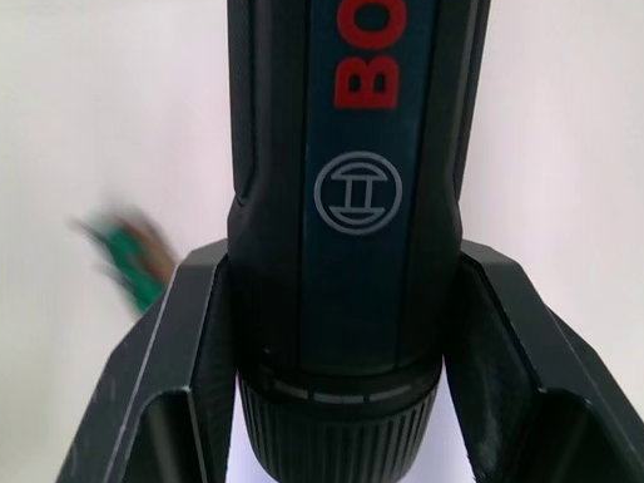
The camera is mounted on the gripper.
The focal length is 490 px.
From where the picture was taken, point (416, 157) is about 6 cm away.
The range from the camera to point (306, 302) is 7 cm.
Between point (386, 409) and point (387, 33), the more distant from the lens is point (386, 409).
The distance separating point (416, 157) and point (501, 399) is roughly 3 cm.
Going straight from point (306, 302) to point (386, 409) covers 2 cm.
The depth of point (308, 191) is 6 cm.
